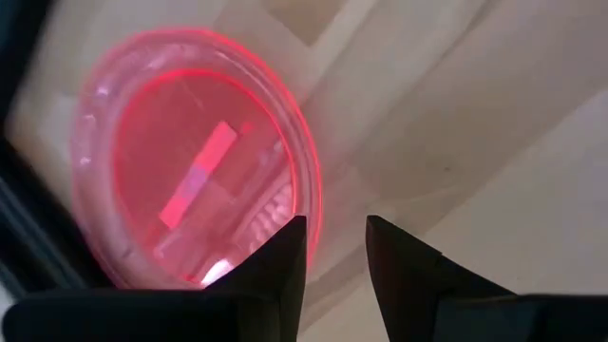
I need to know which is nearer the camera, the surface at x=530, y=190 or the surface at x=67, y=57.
Between the surface at x=530, y=190 and the surface at x=67, y=57, the one that comes first in depth is the surface at x=530, y=190.
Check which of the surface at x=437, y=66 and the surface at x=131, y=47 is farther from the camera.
Looking at the surface at x=437, y=66 and the surface at x=131, y=47, the one further back is the surface at x=131, y=47.
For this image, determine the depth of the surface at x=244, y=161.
From where the picture was taken, the surface at x=244, y=161 is about 16.4 centimetres away.
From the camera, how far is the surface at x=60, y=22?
The distance from the camera to the surface at x=60, y=22 comes out to 19.5 centimetres.
